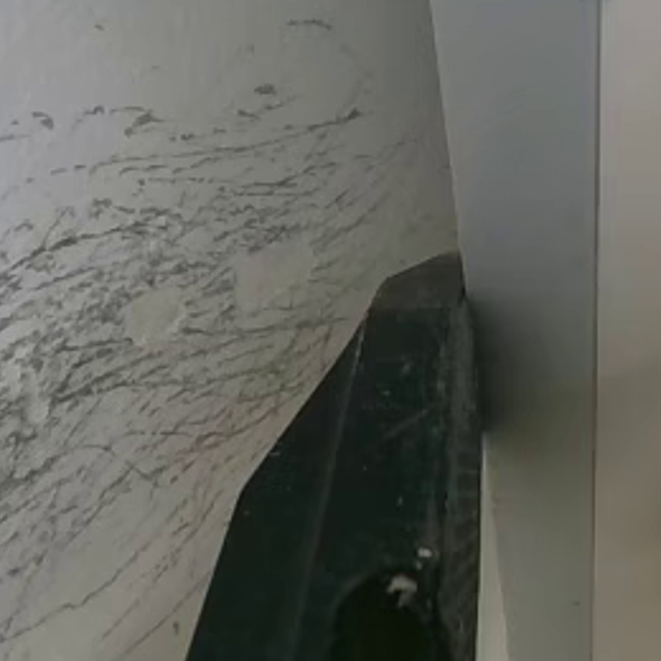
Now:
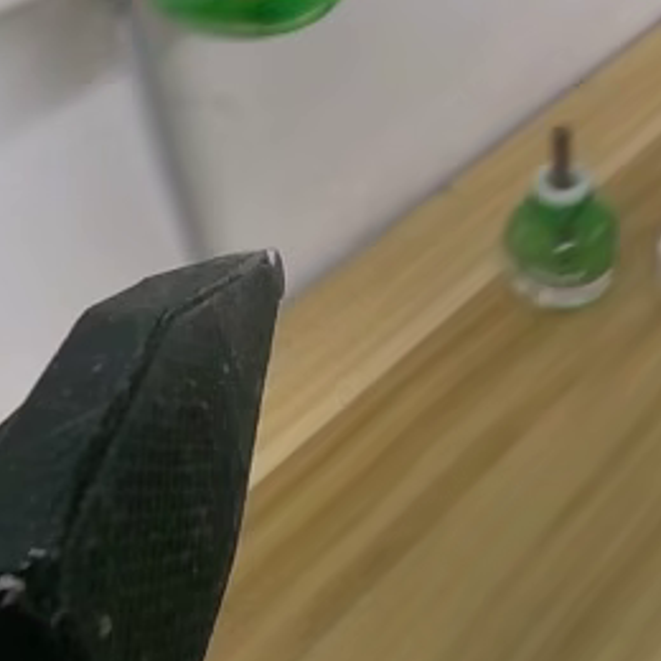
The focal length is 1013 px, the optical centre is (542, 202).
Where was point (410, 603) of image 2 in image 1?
out of view
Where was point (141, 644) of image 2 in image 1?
on the gripper
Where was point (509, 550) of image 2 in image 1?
out of view
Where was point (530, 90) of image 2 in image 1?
hidden
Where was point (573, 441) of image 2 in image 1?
out of view
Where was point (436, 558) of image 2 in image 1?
out of view
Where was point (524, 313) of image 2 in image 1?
out of view
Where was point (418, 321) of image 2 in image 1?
out of view
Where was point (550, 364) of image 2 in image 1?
out of view
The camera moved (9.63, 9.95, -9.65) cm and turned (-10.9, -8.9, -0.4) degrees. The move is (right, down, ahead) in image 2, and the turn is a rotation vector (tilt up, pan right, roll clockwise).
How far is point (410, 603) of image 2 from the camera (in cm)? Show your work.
In image 1: out of view, so can't triangulate
Depth by eye ≈ 31.0 cm
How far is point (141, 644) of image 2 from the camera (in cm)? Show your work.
In image 1: it moves with the camera, so can't triangulate
Depth by eye ≈ 6.7 cm
